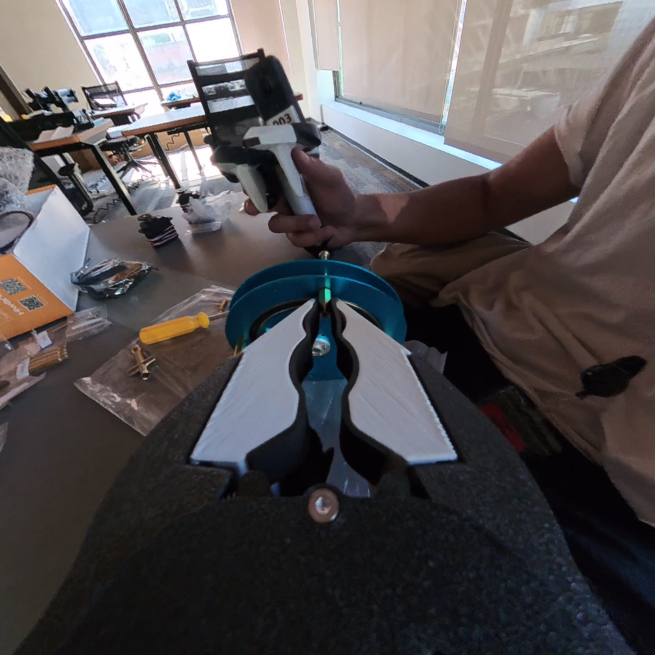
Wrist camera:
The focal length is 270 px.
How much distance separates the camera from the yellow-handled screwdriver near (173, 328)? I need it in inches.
11.4
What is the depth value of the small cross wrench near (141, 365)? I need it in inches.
10.5
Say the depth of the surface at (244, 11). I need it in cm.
427.3
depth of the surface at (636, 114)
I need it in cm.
22.4
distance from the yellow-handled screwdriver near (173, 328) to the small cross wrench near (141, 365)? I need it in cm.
4.7
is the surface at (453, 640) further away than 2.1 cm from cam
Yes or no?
yes
